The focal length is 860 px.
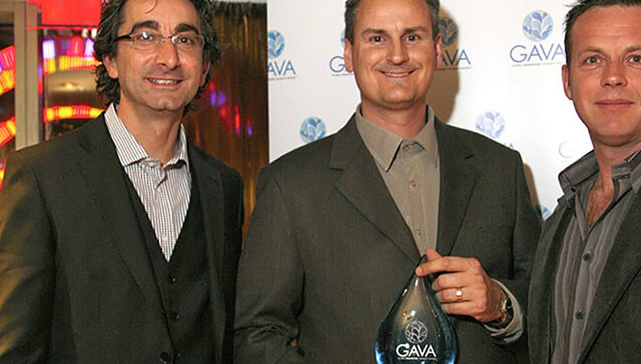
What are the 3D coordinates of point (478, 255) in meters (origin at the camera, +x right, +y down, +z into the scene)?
(0.41, 0.19, 2.21)

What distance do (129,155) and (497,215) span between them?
39.4 inches

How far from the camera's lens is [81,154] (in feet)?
7.52

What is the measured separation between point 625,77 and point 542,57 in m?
1.17

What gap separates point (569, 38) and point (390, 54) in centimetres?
46

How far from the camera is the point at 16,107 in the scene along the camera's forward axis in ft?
22.6

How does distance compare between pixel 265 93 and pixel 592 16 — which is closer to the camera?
pixel 592 16

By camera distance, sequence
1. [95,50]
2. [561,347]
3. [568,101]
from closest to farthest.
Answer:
[561,347] < [95,50] < [568,101]

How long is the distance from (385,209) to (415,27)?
51 centimetres

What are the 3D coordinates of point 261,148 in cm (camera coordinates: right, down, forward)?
(-49, -28, 723)

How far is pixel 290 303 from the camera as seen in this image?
2.20 metres

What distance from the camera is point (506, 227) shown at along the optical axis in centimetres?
227

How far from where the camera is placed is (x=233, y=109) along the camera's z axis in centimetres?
720

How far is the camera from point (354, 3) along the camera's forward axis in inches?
94.0

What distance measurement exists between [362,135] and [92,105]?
5.11m

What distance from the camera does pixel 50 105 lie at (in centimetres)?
688

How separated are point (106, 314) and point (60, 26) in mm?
3917

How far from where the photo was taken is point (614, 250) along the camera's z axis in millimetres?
1805

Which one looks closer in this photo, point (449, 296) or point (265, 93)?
point (449, 296)

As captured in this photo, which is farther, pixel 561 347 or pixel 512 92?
pixel 512 92

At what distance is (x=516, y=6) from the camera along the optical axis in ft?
10.2

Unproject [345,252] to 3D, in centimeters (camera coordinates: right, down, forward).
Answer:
(6, 18, 220)

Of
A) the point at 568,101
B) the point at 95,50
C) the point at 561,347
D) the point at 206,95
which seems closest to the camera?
the point at 561,347
